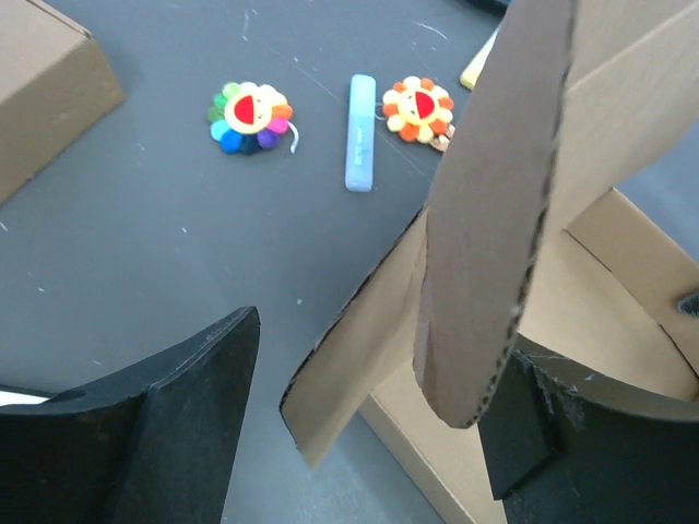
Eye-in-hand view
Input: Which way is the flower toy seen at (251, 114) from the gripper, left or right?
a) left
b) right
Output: a
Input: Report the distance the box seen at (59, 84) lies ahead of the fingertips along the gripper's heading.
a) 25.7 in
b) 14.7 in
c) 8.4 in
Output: c
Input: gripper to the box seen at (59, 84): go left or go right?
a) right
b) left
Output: b
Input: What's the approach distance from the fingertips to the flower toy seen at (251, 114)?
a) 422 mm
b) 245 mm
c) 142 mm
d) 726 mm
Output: b
